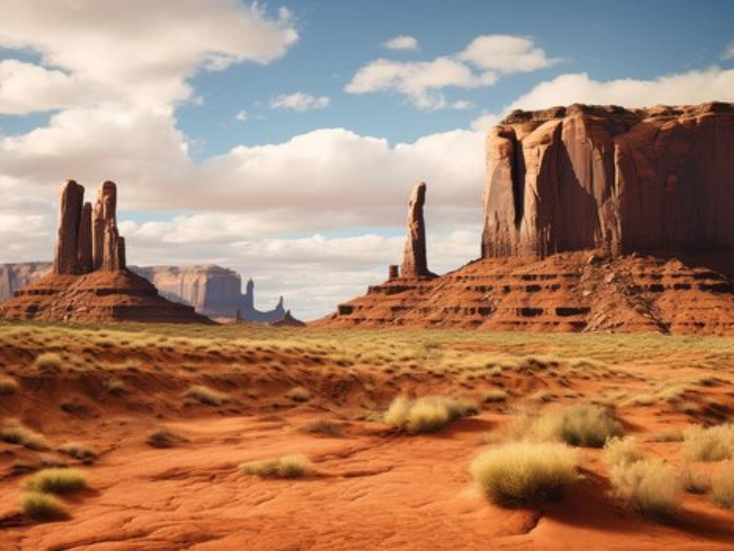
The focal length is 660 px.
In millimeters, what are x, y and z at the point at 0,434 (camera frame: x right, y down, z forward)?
(-7831, 3394, 13556)

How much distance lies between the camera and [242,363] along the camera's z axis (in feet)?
81.9

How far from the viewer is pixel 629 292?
80.4 m

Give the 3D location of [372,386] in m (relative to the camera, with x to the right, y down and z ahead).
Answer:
(0.18, 4.01, 23.64)

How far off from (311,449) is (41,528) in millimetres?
5844

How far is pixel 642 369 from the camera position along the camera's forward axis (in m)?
35.6

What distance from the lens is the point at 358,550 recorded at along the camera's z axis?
686 centimetres

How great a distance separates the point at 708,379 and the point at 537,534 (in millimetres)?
21246

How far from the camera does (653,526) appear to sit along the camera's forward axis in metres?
7.49

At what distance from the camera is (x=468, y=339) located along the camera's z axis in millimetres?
59524

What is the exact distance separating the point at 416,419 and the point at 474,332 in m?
61.2

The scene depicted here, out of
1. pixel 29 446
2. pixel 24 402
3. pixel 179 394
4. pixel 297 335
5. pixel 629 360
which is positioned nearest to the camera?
pixel 29 446

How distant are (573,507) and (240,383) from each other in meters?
15.9

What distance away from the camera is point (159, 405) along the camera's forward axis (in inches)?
732

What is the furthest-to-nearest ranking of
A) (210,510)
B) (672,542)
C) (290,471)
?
(290,471)
(210,510)
(672,542)

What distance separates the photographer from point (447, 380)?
81.6ft

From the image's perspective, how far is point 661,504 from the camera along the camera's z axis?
301 inches

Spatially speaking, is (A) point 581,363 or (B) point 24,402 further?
(A) point 581,363

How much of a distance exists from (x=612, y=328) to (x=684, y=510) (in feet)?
226

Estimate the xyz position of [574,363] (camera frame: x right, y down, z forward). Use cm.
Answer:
(951, 405, 3086)

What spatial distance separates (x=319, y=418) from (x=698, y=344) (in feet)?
149

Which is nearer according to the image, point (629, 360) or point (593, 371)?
point (593, 371)

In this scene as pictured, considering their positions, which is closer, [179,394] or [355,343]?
[179,394]
